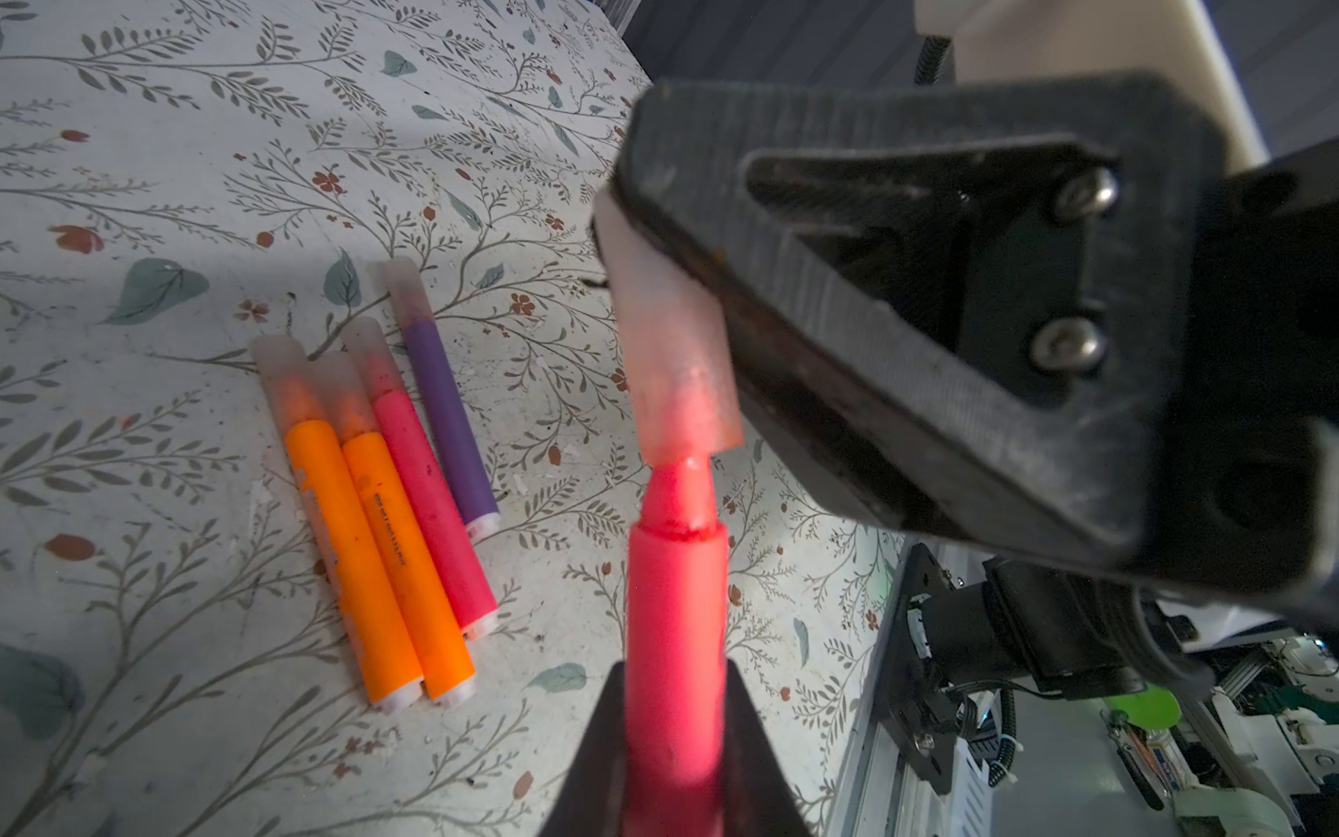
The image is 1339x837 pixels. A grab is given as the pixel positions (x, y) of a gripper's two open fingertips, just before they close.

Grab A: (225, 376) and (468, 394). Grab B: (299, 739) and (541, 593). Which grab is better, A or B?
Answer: A

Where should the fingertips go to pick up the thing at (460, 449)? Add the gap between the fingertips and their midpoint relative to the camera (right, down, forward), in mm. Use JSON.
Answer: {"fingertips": [[246, 471], [488, 435]], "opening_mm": 86, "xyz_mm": [-115, 12, 191]}

